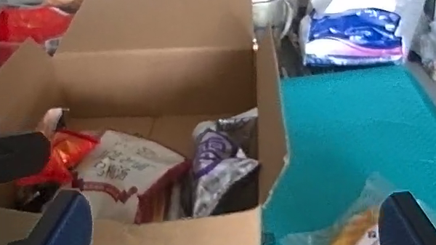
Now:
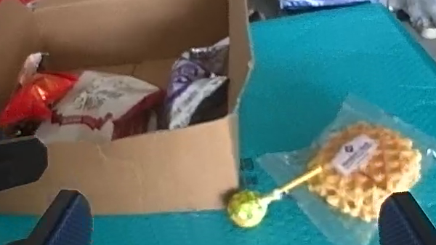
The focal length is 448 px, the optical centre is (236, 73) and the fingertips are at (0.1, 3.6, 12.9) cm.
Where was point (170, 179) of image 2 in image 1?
out of view
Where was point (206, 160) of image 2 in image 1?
[230, 242]
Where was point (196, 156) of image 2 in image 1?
[221, 238]
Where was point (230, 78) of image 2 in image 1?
[261, 164]
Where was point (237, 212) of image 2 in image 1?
out of view
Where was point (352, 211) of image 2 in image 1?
out of view
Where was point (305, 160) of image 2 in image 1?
[327, 242]
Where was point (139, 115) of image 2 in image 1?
[163, 187]
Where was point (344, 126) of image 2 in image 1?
[367, 207]
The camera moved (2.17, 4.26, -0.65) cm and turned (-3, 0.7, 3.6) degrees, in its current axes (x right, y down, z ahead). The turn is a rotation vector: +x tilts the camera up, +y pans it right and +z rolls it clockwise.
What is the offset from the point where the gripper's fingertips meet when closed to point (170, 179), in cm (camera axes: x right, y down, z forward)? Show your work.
Same point in image 1: out of view, so can't triangulate
Depth ~ 31.1 cm
Right of the camera ~ -4.7 cm
Down from the camera ~ 7.6 cm
From the fingertips = (right, down, depth) - fingertips = (-4.7, 7.6, 31.1) - (0.1, 3.6, 12.9) = (-4.8, 4.0, 18.2) cm
Between the fingers? no
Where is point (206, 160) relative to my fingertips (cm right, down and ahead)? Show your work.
Same point in image 1: (230, 242)
Lens distortion: too large to triangulate
Depth ~ 30.3 cm
Right of the camera = (x - centre x) * depth / focal length = (206 - 236) * 30.3 / 448 = -2.0 cm
Down from the camera = (y - centre y) * depth / focal length = (160 - 73) * 30.3 / 448 = 5.9 cm
From the fingertips = (right, down, depth) - fingertips = (-2.0, 5.9, 30.3) - (0.1, 3.6, 12.9) = (-2.1, 2.3, 17.4) cm
Between the fingers? no
